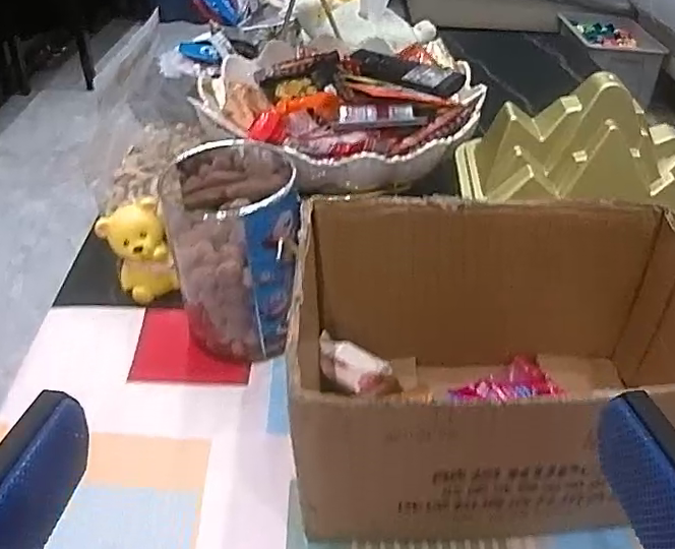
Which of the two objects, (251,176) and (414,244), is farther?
(251,176)

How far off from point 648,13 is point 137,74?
5.244ft

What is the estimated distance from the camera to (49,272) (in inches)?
47.34

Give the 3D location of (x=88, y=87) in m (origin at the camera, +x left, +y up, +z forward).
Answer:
(0.848, 0.619, 1.937)

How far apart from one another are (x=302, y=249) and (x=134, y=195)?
0.848 feet

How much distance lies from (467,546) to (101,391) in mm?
287

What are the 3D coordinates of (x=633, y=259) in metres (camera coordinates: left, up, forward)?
(-0.198, 0.007, 0.386)

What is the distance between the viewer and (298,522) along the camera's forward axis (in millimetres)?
371

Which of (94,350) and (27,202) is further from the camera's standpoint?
(27,202)

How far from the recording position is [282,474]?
400mm

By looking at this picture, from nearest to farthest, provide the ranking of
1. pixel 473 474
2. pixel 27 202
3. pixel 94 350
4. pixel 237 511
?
pixel 473 474
pixel 237 511
pixel 94 350
pixel 27 202

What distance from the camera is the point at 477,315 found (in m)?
0.423

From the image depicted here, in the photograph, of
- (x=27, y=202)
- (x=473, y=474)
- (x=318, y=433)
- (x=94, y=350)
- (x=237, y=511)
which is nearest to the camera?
(x=318, y=433)

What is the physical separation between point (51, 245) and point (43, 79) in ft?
3.610

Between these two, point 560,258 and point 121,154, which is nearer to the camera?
point 560,258

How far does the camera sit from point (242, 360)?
0.474 meters

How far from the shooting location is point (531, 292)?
40.7 cm

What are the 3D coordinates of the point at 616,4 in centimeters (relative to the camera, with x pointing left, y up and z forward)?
(-88.7, 83.7, 170.3)

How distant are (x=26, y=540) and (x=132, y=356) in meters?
0.413

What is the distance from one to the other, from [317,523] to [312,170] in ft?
0.917

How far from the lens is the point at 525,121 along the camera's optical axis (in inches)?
17.28

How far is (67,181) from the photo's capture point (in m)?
1.487

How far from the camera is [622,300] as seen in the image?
0.409 meters
